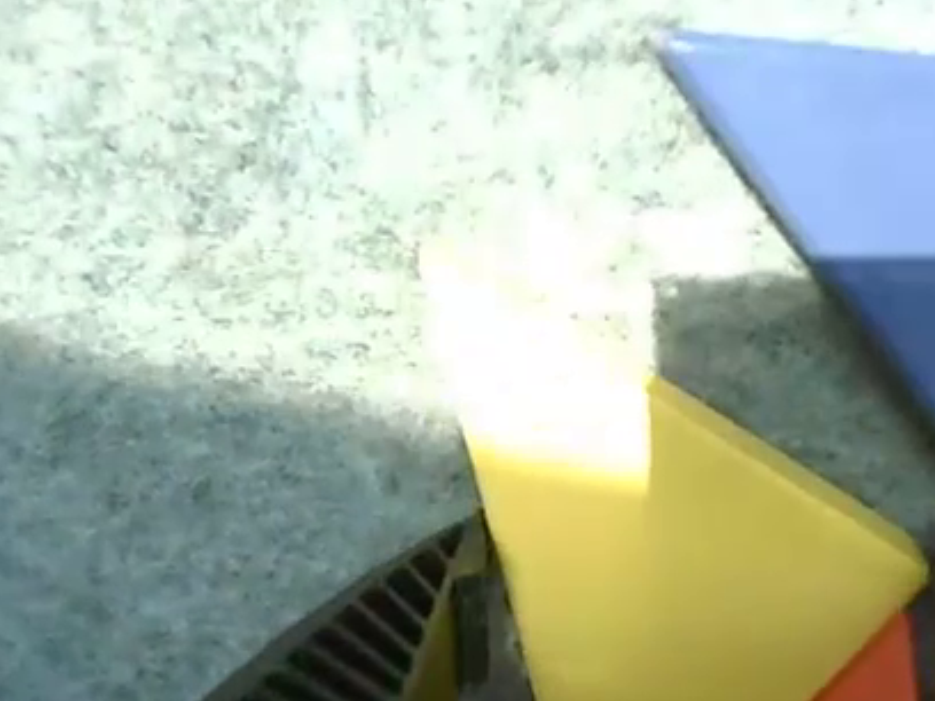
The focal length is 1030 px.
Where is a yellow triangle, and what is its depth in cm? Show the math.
Position in the image: (697, 583)
Endpoints: (510, 582), (840, 492)
Span in the image = √((840 − 510)² + (582 − 492)²) = 342 px
True span ≈ 4.0 cm
Distance from the camera = focal length × true span ÷ span in the image = 1030 × 4.0 ÷ 342 = 12.0 cm
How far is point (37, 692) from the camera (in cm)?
13.7
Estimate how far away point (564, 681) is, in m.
0.127
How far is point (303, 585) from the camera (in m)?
0.130
